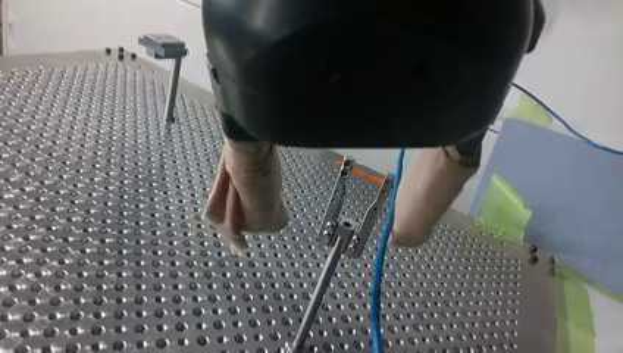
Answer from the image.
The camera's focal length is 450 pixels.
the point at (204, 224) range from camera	17.7 in.
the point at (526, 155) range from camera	35.4 in.
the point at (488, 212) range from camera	26.6 in.
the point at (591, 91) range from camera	37.5 in.
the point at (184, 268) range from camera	15.3 in.
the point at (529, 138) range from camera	37.4 in.
